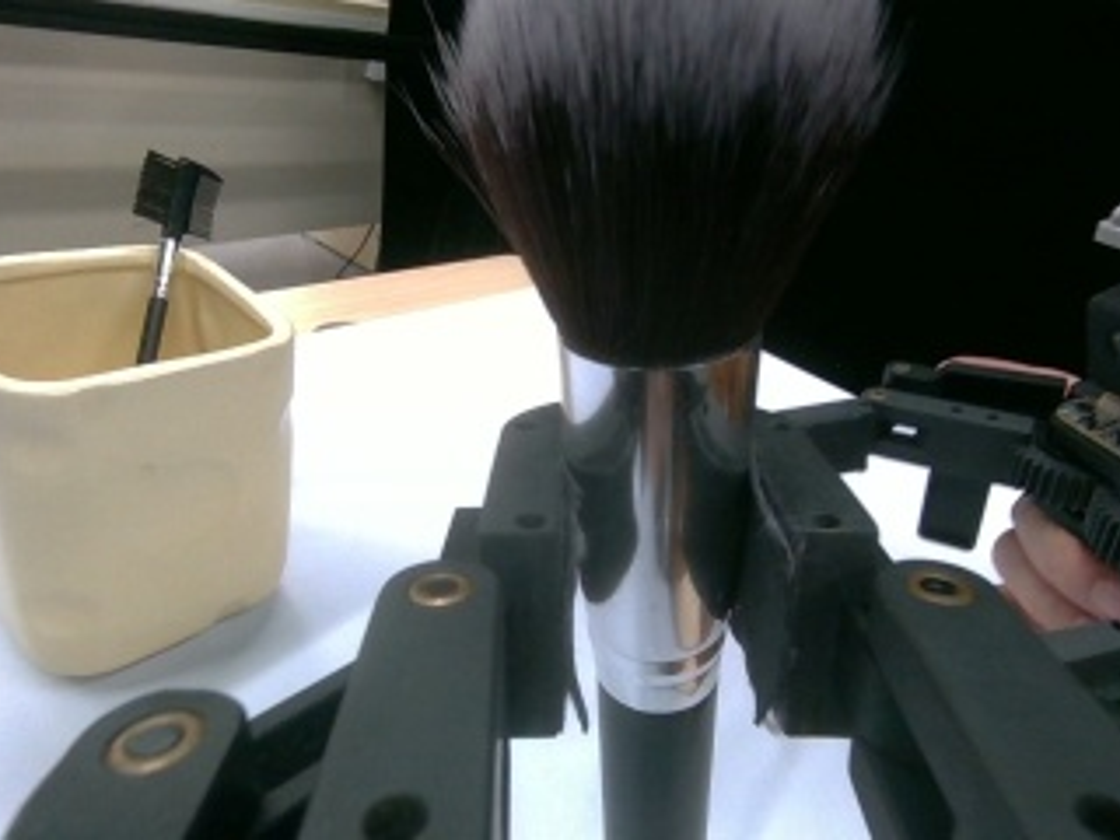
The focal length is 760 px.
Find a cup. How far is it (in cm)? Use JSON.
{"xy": [117, 460], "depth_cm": 19.6}
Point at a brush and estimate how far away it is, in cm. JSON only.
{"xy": [652, 131], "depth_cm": 6.3}
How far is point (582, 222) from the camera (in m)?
0.069
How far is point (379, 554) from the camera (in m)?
0.310
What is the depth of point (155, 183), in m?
0.248
